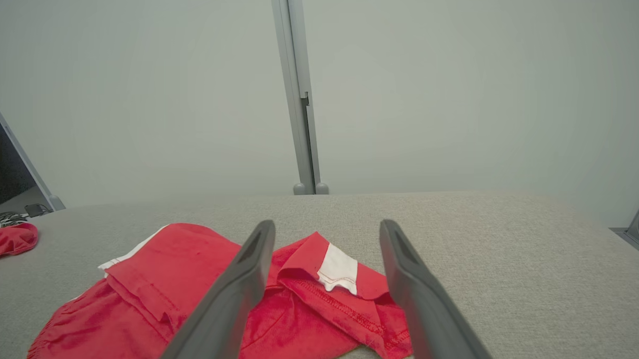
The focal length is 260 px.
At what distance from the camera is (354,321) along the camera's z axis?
199 millimetres

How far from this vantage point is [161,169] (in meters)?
0.866

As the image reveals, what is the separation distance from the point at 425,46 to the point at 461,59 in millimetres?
91

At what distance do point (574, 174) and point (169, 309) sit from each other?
96.3cm

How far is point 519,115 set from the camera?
0.649 metres

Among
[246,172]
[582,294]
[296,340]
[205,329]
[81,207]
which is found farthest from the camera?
[246,172]

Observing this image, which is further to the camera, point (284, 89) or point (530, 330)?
point (284, 89)

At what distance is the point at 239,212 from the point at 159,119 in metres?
0.542

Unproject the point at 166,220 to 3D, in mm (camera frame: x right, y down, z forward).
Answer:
(-260, 70, 436)

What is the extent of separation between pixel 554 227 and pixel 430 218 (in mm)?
159

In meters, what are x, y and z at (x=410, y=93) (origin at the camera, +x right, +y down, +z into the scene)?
(0.225, -0.213, 0.669)

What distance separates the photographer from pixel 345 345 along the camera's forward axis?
0.644 ft

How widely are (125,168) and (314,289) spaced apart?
943 millimetres

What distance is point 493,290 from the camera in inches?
9.59

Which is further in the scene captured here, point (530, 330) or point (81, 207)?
point (81, 207)

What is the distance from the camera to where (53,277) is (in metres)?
0.322

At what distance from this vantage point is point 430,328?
0.061m

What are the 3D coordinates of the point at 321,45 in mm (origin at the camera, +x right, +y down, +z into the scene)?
(3, -319, 652)

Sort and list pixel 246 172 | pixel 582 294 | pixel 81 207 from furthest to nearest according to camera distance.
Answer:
pixel 246 172 > pixel 81 207 > pixel 582 294

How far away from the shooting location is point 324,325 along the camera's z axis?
0.204m

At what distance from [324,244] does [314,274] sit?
58mm

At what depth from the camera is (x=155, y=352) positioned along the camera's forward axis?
18.3 cm

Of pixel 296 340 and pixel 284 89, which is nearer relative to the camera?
pixel 296 340
